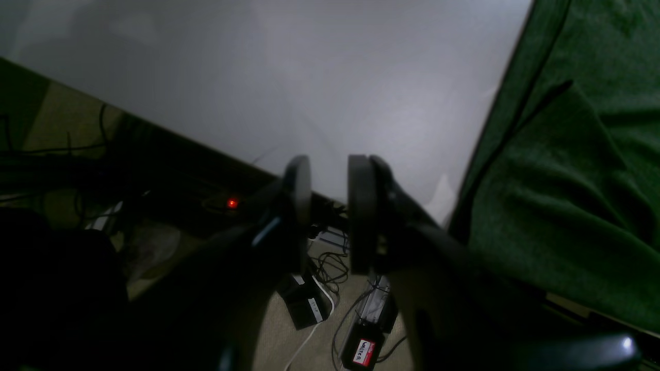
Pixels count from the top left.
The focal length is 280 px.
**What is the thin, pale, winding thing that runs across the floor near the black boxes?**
It is a white cord.

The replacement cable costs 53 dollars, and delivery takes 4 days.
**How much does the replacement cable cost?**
The replacement cable costs 53 dollars.

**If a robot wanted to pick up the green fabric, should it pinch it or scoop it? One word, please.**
Pinch

**The beige floor at pixel (281, 335) nearer to the lens than pixel (434, 300)?**
No

**Estimate depth: pixel (477, 77). Give it in m.**
0.161 m

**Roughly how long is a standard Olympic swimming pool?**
An Olympic swimming pool is 50 metres long.

**how far the red-and-white label at pixel (363, 353) from pixel (590, 300)
Give it in m.**
0.758 m

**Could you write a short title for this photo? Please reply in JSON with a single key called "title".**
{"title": "Gripper Above a Pale Tabletop and Green Cloth"}

**depth from camera for the red-and-white label at pixel (363, 353)
Give it in m.**
0.809 m

